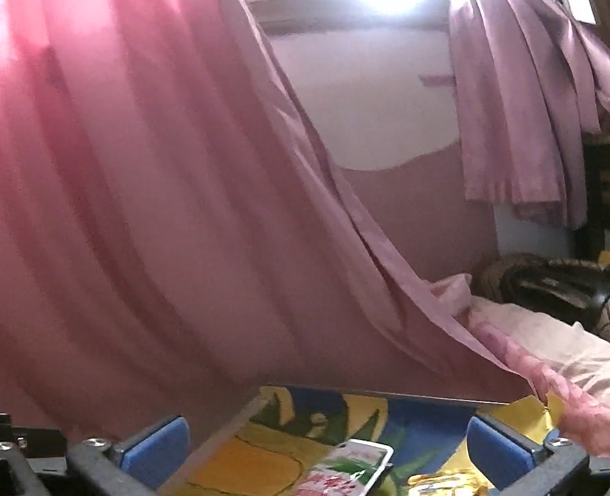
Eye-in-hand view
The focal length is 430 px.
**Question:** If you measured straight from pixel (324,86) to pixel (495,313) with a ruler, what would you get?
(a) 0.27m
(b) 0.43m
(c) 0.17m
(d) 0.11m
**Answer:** b

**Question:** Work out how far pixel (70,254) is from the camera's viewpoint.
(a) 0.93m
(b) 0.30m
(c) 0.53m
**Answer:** c

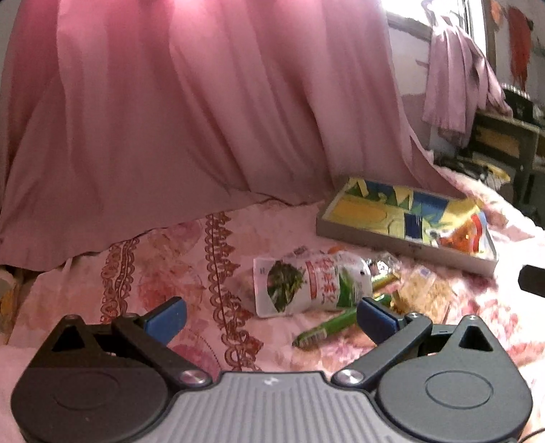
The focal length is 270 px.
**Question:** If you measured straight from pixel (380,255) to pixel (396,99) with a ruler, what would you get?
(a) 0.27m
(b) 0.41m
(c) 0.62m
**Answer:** b

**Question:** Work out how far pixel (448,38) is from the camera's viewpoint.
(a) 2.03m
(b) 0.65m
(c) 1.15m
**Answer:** b

